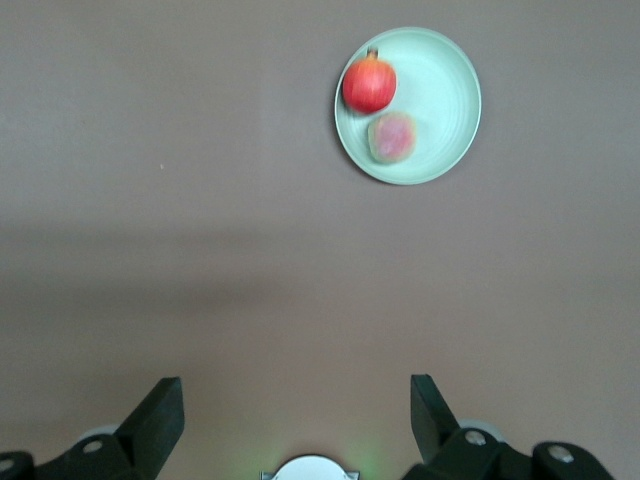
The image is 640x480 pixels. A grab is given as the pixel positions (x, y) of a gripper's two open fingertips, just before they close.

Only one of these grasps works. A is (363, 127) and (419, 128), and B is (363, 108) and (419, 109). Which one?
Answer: A

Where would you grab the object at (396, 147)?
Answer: [[363, 132], [417, 141]]

